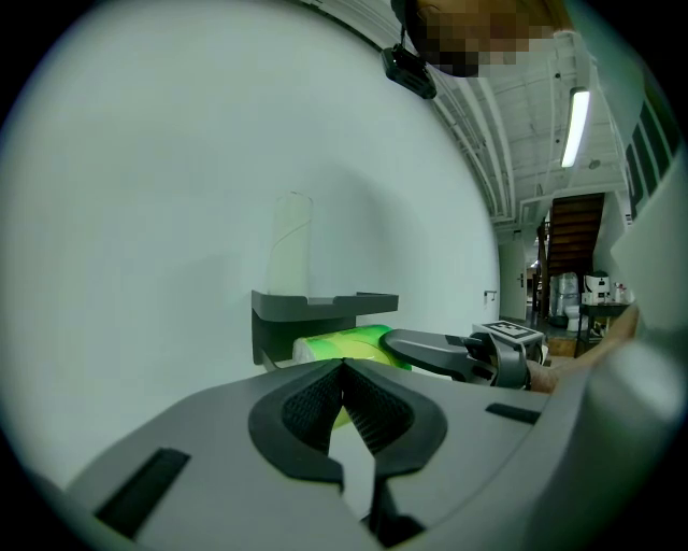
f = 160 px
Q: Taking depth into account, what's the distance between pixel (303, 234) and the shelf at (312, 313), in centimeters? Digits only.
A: 7.2
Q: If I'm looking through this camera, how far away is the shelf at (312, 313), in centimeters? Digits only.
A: 13.3
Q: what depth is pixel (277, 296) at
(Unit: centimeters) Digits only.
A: 11.8
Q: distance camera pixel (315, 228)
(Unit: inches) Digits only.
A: 9.3
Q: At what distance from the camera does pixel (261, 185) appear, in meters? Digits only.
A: 0.188
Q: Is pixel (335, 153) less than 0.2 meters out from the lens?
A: no
